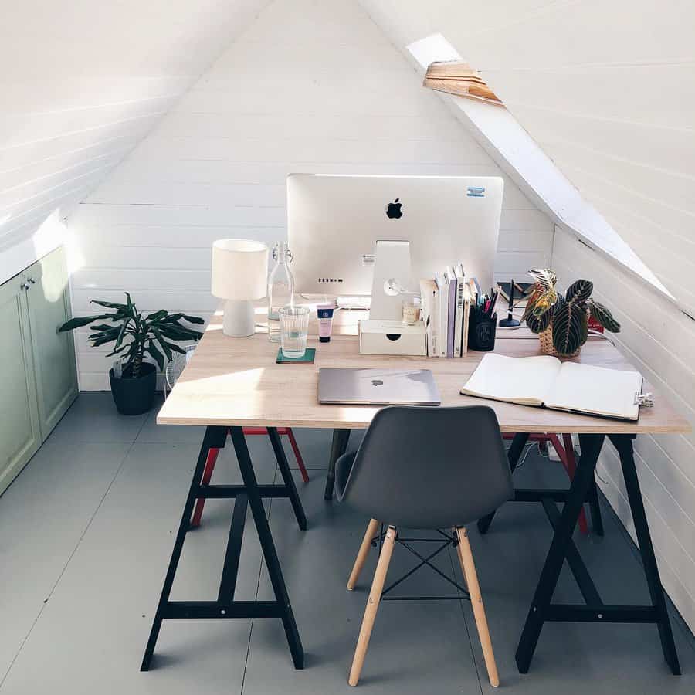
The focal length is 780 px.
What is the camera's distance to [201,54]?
3.26 meters

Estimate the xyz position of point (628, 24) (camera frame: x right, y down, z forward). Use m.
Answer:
(0.36, -0.41, 1.00)

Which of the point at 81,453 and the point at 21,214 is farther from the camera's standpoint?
the point at 81,453

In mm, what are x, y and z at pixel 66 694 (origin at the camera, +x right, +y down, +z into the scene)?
(-837, 1032, 2326)

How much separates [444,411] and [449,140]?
244 cm

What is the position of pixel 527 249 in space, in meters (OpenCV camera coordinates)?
(0.98, -0.54, 4.27)

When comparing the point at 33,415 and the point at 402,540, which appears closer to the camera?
the point at 402,540

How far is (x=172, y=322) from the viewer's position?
4.19 meters

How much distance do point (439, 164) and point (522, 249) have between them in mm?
655

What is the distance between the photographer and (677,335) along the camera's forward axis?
2740 mm

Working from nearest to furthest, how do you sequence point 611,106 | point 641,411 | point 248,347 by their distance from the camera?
point 611,106, point 641,411, point 248,347

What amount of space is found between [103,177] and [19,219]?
1112 mm

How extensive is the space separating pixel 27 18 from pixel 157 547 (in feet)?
7.38

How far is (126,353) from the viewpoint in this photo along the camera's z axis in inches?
170

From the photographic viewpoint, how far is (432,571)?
2.92 metres

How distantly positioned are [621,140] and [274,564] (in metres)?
1.61

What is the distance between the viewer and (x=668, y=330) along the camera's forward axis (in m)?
2.82

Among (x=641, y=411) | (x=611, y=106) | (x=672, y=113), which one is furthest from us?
(x=641, y=411)

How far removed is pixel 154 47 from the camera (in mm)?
2213

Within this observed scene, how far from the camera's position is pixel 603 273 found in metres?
3.48

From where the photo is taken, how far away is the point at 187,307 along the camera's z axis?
436 centimetres

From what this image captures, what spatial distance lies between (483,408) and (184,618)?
1210 millimetres

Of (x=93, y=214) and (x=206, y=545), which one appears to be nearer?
(x=206, y=545)
